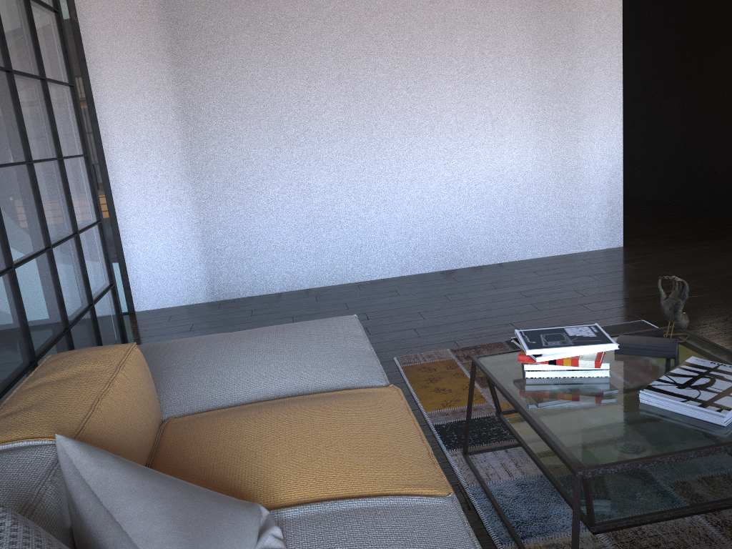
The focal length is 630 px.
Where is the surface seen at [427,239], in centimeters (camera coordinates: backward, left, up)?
(-501, -48, 31)

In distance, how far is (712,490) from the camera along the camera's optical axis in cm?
165

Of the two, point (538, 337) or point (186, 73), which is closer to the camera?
point (538, 337)

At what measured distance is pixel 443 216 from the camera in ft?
16.4

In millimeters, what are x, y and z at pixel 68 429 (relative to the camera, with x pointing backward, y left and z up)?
(-1385, 649, -331)

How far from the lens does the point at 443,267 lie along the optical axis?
200 inches

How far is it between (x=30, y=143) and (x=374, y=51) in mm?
2649

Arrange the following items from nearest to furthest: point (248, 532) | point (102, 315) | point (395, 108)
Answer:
point (248, 532)
point (102, 315)
point (395, 108)

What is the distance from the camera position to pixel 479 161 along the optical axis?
4.93 m

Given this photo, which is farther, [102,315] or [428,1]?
[428,1]

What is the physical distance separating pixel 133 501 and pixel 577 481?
0.94 metres

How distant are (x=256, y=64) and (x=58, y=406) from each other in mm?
3549

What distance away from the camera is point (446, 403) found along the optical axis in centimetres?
273

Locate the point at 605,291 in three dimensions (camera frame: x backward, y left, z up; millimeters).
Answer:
(-4108, -1549, -82)

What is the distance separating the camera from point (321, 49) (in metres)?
4.58

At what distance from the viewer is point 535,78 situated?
4.85 m

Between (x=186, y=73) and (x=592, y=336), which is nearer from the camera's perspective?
(x=592, y=336)

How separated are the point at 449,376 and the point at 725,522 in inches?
54.0

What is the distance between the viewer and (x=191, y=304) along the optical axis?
483 centimetres

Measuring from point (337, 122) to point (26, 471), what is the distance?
3842 mm

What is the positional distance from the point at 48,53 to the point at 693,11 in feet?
19.4

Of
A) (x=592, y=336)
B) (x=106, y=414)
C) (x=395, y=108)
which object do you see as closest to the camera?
(x=106, y=414)

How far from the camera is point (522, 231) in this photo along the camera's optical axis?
5.11 m
